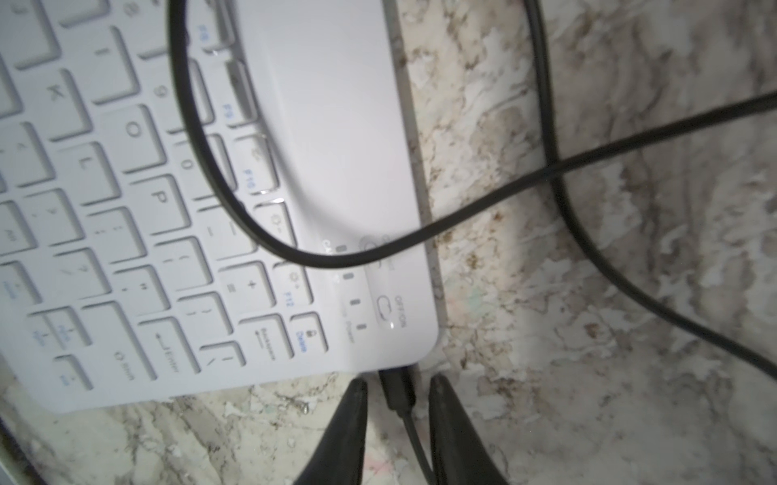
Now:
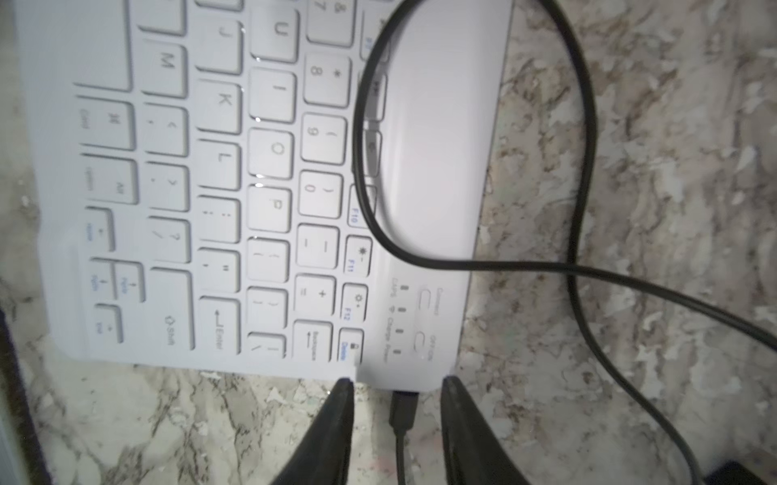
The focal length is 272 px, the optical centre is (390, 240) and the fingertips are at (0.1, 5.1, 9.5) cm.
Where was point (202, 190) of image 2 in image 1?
[87, 209]
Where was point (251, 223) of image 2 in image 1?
[148, 228]
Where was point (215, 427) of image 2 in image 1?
[187, 447]
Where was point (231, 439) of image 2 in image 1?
[206, 457]
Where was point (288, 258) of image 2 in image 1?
[202, 256]
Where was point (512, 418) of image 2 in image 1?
[503, 393]
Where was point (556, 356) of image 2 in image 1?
[543, 311]
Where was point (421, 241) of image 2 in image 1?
[345, 207]
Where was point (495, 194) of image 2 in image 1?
[411, 120]
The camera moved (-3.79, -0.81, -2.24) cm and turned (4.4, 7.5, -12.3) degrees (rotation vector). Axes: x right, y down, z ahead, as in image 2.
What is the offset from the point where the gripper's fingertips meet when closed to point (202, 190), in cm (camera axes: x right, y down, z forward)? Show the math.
Match in image 1: (87, 209)
Lens distortion: small
Without the rotation = (87, 209) rotated by (-4.4, -7.5, 12.3) degrees = (14, 148)
Parallax in x = 14 - 202 = -188 px
Pixels from centre = 14 - 390 = -376 px
Depth = (focal length * move right - pixels from centre * move ahead) / parallax = (272 * (-3.79) - (-376) * (-2.24)) / (-188) = (-1030.88 - 842.24) / (-188) = -1873.12 / (-188) = 10.0 cm
Right of the camera = (x - centre x) * depth / focal length = (202 - 390) * 10.0 / 272 = -6.9 cm
Down from the camera = (y - centre y) * depth / focal length = (190 - 240) * 10.0 / 272 = -1.8 cm
Offset = (right, down, depth) - fingertips = (-6.9, -1.8, 10.0) - (0.1, 5.1, 9.5) = (-7.0, -6.9, 0.5) cm
Between the fingers? no
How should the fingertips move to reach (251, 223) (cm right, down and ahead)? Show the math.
Match in image 1: (148, 228)
Lens distortion: small
Without the rotation = (148, 228) rotated by (-4.4, -7.5, 12.3) degrees = (86, 186)
Parallax in x = 86 - 251 = -165 px
Pixels from centre = 86 - 390 = -304 px
Depth = (focal length * move right - pixels from centre * move ahead) / parallax = (272 * (-3.79) - (-304) * (-2.24)) / (-165) = (-1030.88 - 680.96) / (-165) = -1711.84 / (-165) = 10.4 cm
Right of the camera = (x - centre x) * depth / focal length = (251 - 390) * 10.4 / 272 = -5.3 cm
Down from the camera = (y - centre y) * depth / focal length = (223 - 240) * 10.4 / 272 = -0.7 cm
Offset = (right, down, depth) - fingertips = (-5.3, -0.7, 10.4) - (0.1, 5.1, 9.5) = (-5.4, -5.8, 0.9) cm
Between the fingers? no
